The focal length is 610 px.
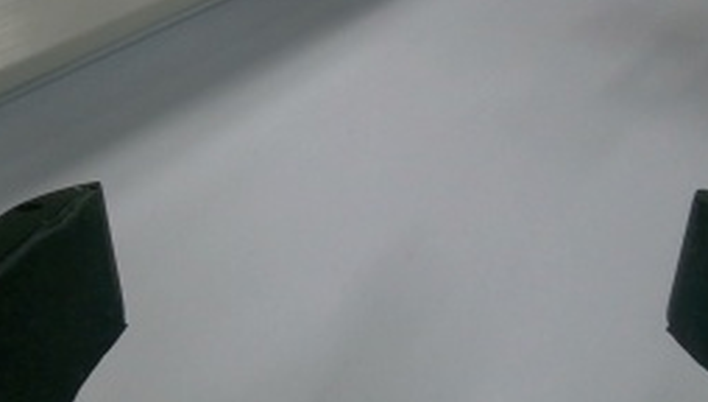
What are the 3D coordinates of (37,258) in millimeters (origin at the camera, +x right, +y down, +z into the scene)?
(-37, 7, 70)

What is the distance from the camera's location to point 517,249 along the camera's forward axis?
20.7cm

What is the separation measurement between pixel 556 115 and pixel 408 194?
3.30 inches

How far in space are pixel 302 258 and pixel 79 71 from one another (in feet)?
0.392

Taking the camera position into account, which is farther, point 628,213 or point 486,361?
point 628,213

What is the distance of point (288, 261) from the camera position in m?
0.191

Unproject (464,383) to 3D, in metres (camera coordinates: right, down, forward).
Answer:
(0.032, 0.053, 0.172)

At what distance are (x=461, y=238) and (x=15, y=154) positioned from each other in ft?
0.504

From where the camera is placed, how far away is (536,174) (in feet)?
0.760

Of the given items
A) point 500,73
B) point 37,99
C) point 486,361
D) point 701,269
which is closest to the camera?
point 701,269

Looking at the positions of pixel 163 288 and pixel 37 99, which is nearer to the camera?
pixel 163 288

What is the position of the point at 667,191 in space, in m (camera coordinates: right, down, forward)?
(0.123, -0.004, 0.236)

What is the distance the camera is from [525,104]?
0.845 feet

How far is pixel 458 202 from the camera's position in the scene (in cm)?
21.7

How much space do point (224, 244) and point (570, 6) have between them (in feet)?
0.738

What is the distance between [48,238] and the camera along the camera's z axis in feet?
0.237

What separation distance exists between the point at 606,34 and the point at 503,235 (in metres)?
0.150

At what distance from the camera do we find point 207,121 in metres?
0.226

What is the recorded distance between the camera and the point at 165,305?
17.5 centimetres

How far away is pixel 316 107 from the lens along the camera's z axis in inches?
9.38

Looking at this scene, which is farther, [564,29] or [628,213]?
[564,29]

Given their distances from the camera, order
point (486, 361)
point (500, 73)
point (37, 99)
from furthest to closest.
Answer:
point (500, 73) → point (37, 99) → point (486, 361)

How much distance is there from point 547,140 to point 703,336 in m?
0.165
